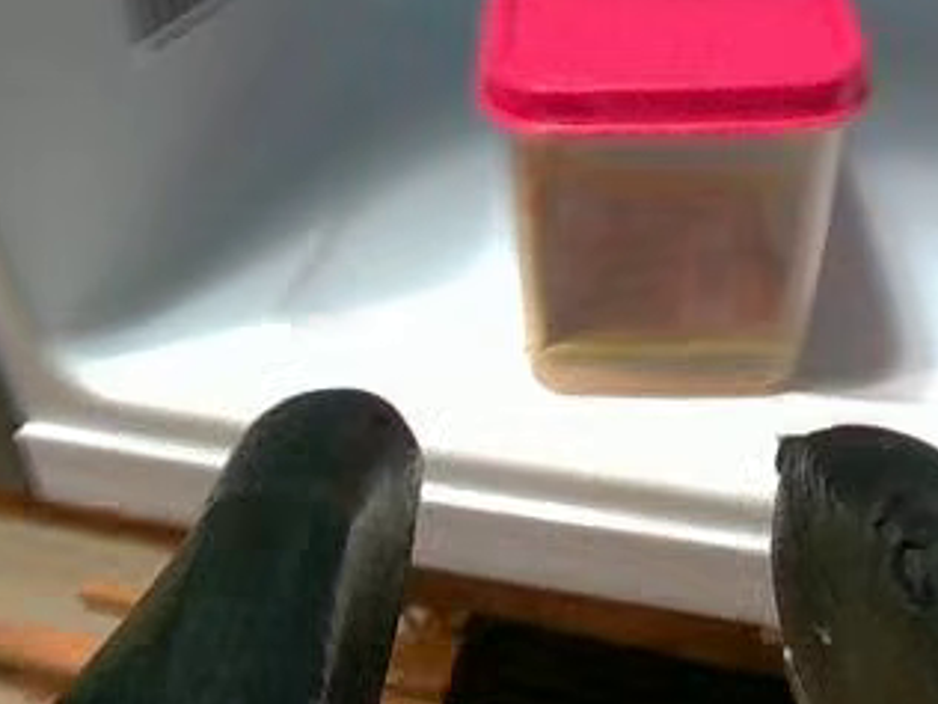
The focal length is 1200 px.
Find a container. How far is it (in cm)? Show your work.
Position in the image: (669, 138)
Opposite edges: (512, 142), (841, 142)
Size in the image = 841 - 512 = 329 px
Actual size: about 5.0 cm
Depth = focal length * actual size / size in the image = 1200 * 5.0 / 329 = 18.2 cm
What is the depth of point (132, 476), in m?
0.23
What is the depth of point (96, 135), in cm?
23.7
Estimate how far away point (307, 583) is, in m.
0.07
